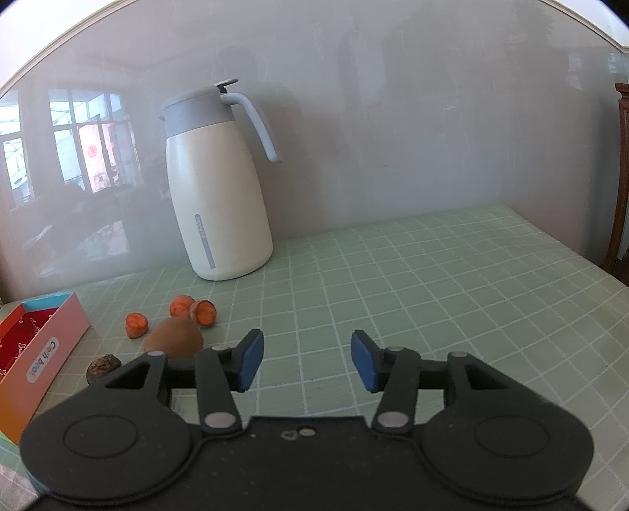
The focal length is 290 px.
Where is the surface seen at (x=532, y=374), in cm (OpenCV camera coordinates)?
(17.3, 8.3, 16.8)

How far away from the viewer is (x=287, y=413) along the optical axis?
19.4 cm

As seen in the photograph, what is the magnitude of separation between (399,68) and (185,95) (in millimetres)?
341

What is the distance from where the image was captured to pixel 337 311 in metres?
0.296

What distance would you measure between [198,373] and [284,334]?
0.202 m

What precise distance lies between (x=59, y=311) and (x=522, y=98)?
871mm

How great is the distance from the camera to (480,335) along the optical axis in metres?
0.223

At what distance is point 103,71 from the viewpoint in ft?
1.113

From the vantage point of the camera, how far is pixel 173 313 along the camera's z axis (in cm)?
30.9

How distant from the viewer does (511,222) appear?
414mm

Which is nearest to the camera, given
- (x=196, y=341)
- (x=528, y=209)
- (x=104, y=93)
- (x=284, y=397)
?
(x=284, y=397)

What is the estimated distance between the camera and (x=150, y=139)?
41.2 cm

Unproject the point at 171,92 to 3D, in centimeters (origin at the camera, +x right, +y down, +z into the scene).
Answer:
(-22.8, -29.0, 38.2)

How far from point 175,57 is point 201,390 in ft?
1.682

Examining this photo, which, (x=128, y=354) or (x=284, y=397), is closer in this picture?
(x=284, y=397)

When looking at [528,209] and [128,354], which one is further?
[528,209]

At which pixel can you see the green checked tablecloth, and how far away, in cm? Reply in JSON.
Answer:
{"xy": [433, 282], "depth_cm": 30.9}

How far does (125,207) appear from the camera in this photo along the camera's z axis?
457mm

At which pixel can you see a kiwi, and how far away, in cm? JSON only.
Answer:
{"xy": [173, 336], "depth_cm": 23.6}

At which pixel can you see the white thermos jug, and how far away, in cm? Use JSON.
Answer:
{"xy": [218, 188], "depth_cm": 34.4}
